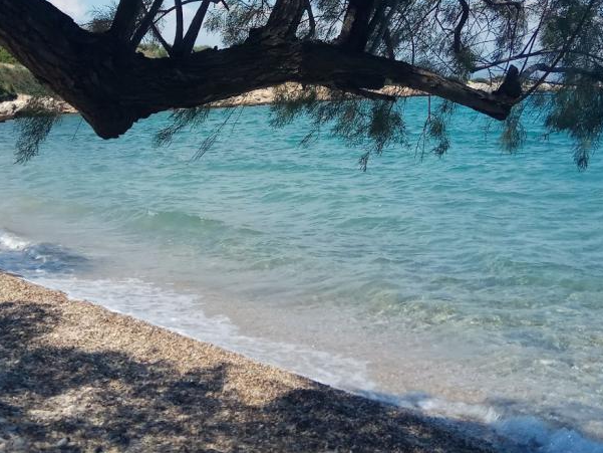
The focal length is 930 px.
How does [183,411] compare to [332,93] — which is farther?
[183,411]

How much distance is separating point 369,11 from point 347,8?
161 mm

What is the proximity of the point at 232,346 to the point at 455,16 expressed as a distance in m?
4.63

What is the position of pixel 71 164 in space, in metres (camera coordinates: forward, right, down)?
(23.78, -5.94, -1.60)

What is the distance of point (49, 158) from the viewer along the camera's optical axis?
25077mm

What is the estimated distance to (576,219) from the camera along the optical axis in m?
15.2

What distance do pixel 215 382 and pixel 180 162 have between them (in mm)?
18917

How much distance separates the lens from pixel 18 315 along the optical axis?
7949 mm

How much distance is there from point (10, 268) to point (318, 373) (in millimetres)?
5069

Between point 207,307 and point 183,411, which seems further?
point 207,307

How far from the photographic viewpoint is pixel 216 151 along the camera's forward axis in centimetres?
2621

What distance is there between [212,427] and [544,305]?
5.19 meters

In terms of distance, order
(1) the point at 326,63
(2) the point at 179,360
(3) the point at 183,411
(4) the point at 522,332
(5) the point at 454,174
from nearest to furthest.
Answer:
1. (1) the point at 326,63
2. (3) the point at 183,411
3. (2) the point at 179,360
4. (4) the point at 522,332
5. (5) the point at 454,174

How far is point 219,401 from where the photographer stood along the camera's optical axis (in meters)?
6.19

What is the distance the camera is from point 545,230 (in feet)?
46.4

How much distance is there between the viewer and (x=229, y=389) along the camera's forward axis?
646cm

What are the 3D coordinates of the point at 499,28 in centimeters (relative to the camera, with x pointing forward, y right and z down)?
(434, 92, -92)

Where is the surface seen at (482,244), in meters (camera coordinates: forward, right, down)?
(13.02, 2.47, 0.24)

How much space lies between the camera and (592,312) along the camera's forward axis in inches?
379

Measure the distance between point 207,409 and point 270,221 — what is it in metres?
9.11

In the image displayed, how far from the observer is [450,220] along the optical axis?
1501 centimetres

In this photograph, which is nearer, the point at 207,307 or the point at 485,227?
the point at 207,307

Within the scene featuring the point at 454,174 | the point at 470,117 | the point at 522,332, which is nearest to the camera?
the point at 522,332
